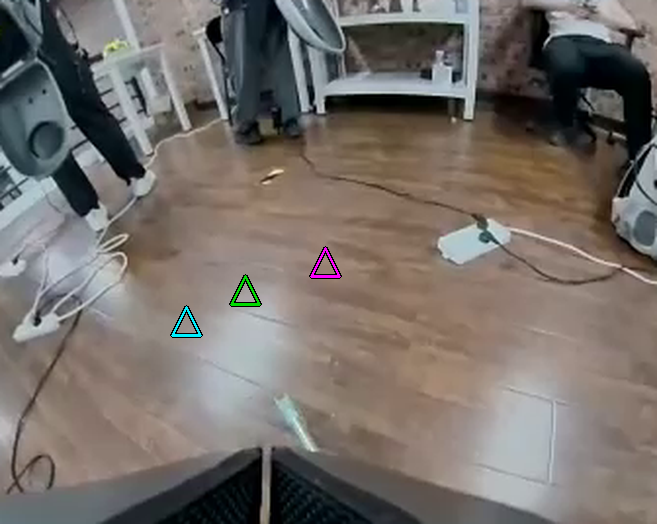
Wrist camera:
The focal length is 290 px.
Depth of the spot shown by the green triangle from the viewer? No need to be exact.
approx. 74 centimetres

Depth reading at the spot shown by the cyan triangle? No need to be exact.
approx. 67 centimetres

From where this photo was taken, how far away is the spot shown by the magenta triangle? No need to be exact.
approx. 80 centimetres

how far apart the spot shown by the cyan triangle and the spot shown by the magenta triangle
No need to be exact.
approx. 39 centimetres

